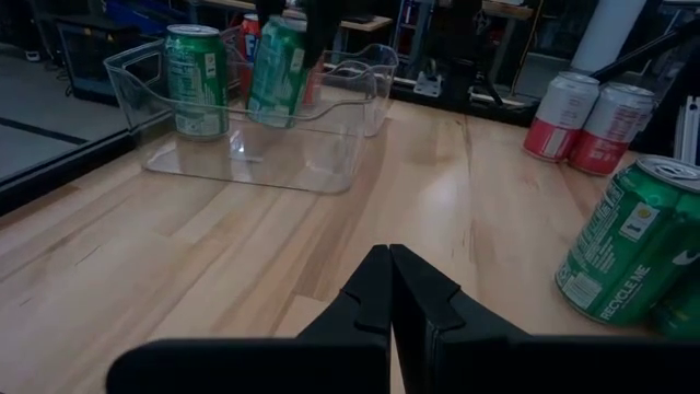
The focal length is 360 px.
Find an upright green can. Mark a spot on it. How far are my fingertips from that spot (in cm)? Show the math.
Where the fingertips would meet: at (385, 263), depth ~ 11.0 cm
Upright green can: at (197, 80), depth ~ 39.0 cm
Forward = object depth - fingertip depth = 39.0 - 11.0 = 28.0 cm
Right of the fingertips ~ -18.2 cm
Down from the fingertips ~ -15.3 cm
Straight-line distance = sqrt(forward**2 + right**2 + down**2) = sqrt(28.0**2 + (-18.2)**2 + (-15.3)**2) = 36.7 cm
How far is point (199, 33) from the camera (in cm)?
37.7
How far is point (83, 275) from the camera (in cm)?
25.2
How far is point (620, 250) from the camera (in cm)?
24.3
